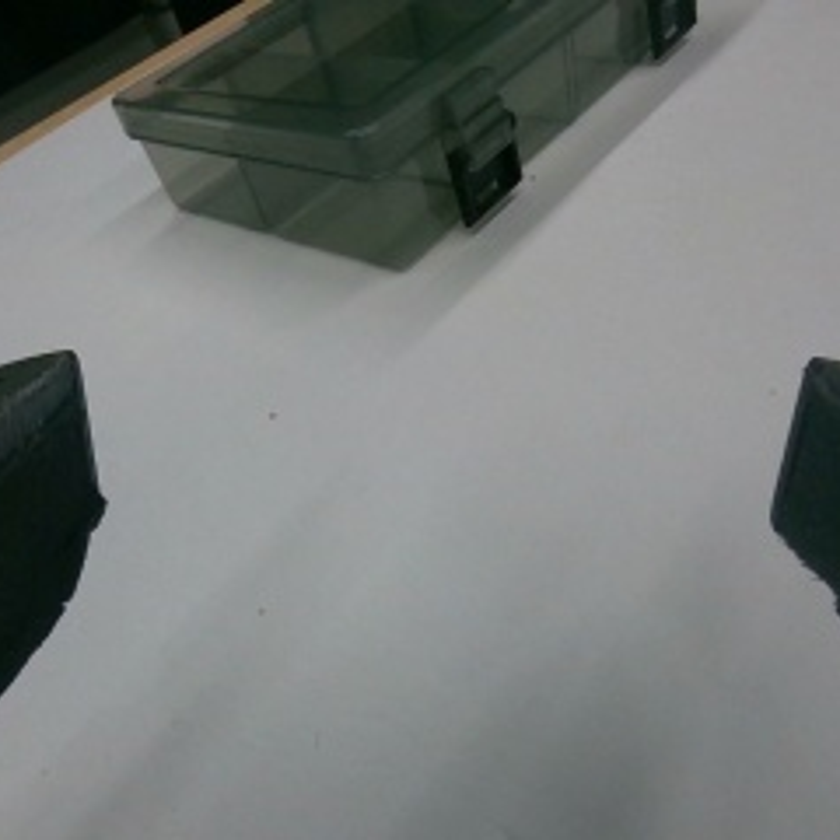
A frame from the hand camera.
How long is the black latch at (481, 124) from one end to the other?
38 mm.
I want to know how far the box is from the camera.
204 mm.
